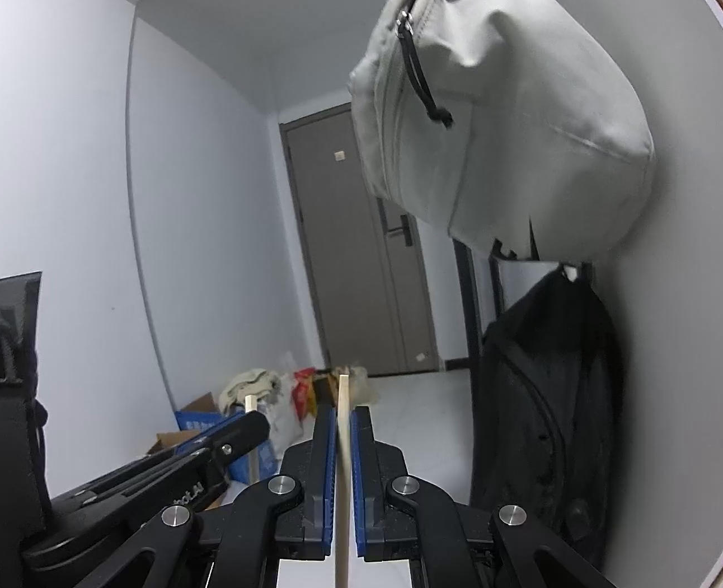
The range from the camera to pixel 285,134 is 242 centimetres.
As far as I can tell, pixel 148,249 is 120 centimetres from the camera.
The distance from the camera to pixel 196,75 is 157 centimetres.
The depth of pixel 512,97 is 18 centimetres.
Looking at pixel 522,239 and pixel 541,144, what sits nearer the lens is pixel 541,144.
The camera is separated from pixel 375,359 by 249 centimetres.
